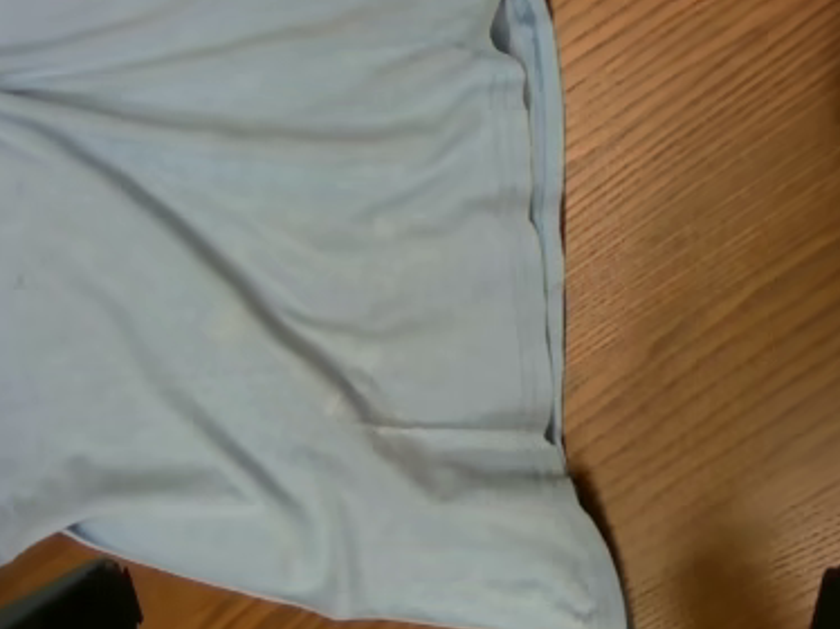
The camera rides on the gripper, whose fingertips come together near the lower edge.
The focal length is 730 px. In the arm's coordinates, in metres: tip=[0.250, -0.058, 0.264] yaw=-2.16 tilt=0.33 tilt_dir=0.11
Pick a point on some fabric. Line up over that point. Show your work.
Fabric: at (162, 156)
Going straight down, the gripper lands at: (599, 306)
Offset right in the picture ≈ -0.241 m
Offset up in the picture ≈ 0.076 m
Picture right, in the arm's axes = (cos(yaw), sin(yaw)) = (cos(-2.16), sin(-2.16)) = (-0.556, -0.831)
Picture up, in the arm's axes = (-sin(yaw), cos(yaw)) = (0.831, -0.556)
Move = offset right * picture right + offset up * picture up = -0.241 * (-0.556, -0.831) + 0.076 * (0.831, -0.556) = (0.197, 0.158) m
New position = tip + move = (0.250, -0.058) + (0.197, 0.158) = (0.447, 0.100) m
Distance to move = sqrt(0.197^2 + 0.158^2) = 0.253 m
Lined up already (within 0.02 m)? 0.253 >= 0.02, so no
